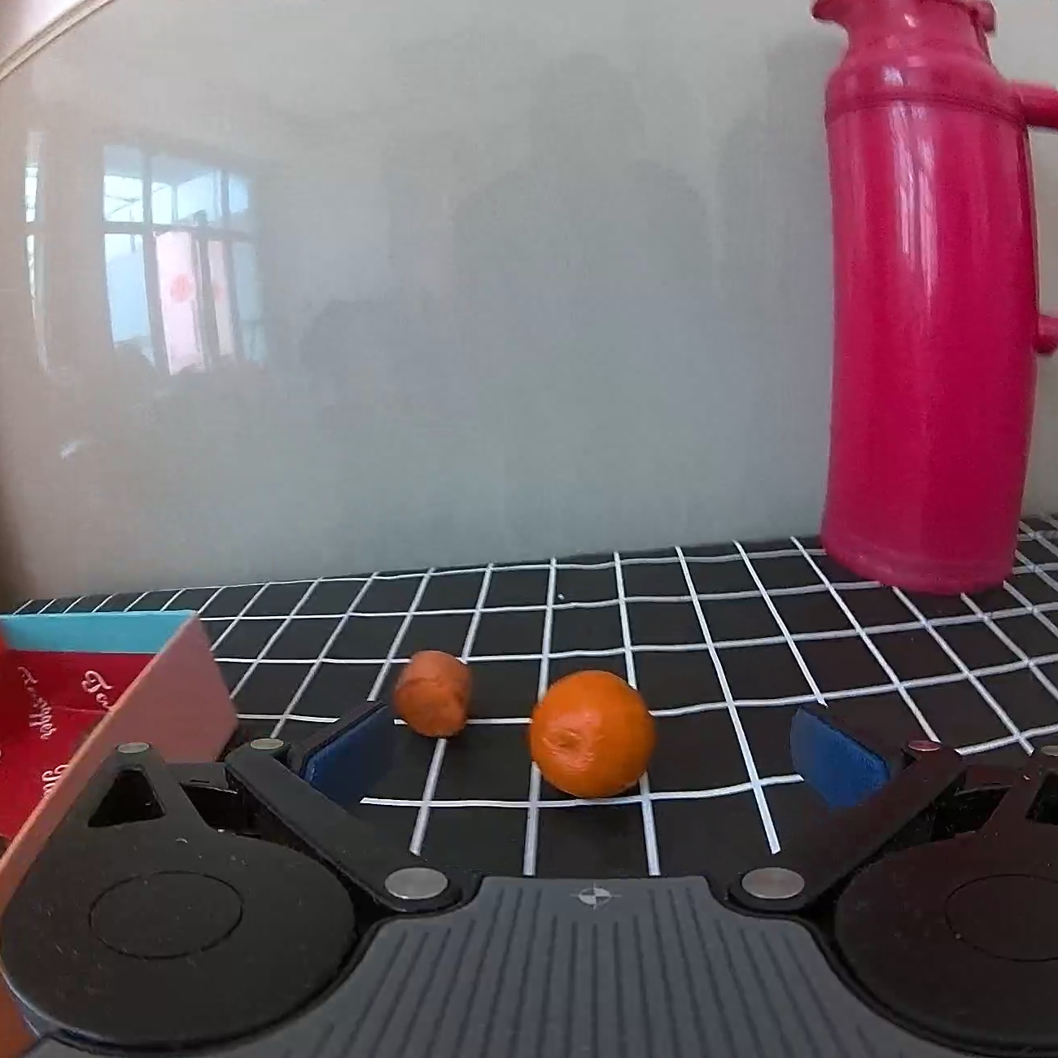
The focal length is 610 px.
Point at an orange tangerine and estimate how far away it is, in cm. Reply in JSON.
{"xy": [592, 733], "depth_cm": 18.5}
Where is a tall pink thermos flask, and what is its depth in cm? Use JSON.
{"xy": [942, 302], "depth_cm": 25.9}
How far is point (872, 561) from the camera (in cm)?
33.0
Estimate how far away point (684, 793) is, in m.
0.200
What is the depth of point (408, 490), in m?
0.396
